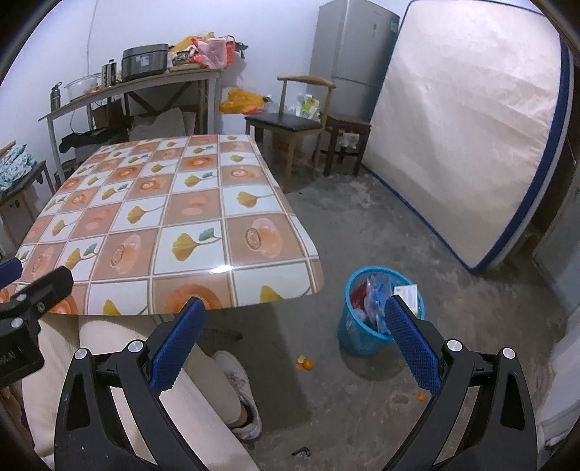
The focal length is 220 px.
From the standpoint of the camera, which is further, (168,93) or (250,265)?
(168,93)

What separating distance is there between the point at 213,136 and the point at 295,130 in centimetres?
58.2

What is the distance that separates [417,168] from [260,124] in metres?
1.08

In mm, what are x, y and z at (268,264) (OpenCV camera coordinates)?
(-33, 32, 275)

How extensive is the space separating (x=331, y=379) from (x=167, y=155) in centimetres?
80.2

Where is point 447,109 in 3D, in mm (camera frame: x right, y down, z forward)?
(969, -825, 1008)

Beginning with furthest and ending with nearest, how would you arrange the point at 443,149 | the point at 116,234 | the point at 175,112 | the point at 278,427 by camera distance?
the point at 175,112
the point at 443,149
the point at 278,427
the point at 116,234

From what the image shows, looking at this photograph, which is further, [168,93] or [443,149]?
[168,93]

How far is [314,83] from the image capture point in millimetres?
1203

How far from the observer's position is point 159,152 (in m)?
0.52

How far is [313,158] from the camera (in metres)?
1.56

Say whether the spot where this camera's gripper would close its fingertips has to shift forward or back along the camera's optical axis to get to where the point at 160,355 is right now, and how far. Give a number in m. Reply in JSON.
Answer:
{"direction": "back", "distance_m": 0.067}

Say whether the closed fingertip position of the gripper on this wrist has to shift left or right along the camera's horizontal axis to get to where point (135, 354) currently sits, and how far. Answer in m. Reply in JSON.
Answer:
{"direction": "left", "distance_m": 0.059}

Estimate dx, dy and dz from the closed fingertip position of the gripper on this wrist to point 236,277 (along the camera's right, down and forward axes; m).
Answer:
(-0.071, 0.009, 0.126)

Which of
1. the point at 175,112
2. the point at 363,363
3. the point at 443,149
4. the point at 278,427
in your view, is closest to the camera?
the point at 278,427

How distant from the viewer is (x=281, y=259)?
283mm

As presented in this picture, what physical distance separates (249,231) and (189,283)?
11.3 cm

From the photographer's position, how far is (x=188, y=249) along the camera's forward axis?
0.882ft

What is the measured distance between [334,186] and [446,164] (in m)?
0.78

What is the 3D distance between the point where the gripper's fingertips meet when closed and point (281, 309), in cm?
66.1

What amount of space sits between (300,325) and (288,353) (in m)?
0.11

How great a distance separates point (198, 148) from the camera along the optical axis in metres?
0.56

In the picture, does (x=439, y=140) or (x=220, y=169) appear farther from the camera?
(x=439, y=140)

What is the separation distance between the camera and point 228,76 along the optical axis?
1772mm

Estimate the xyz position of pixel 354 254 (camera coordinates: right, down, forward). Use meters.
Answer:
(0.272, 0.075, 1.010)

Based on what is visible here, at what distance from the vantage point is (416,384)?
558 mm

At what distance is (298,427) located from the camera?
0.45 meters
